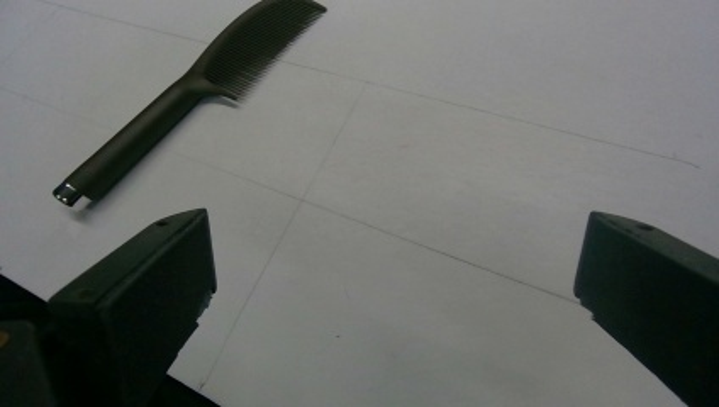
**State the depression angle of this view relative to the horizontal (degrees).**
64

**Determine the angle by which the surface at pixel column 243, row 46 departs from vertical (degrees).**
80

